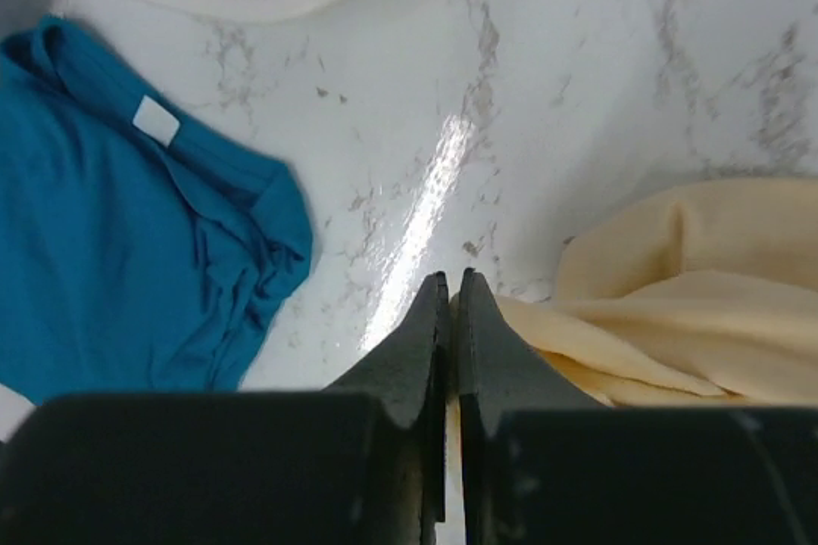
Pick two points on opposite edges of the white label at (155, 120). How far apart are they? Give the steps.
True span: about 2.6 cm
Endpoints: (138, 109), (175, 134)
Span in pixels = sqrt((175 - 138)^2 + (134 - 109)^2) = 45 px
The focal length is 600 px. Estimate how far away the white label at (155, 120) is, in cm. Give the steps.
Depth = focal length * true span / span in pixels = 600 * 2.6 / 45 = 34.7 cm
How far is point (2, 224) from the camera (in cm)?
36.9
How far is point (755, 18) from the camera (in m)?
0.302
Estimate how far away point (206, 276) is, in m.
0.345
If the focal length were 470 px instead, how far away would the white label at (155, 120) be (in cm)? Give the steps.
Depth = focal length * true span / span in pixels = 470 * 2.6 / 45 = 27.2 cm
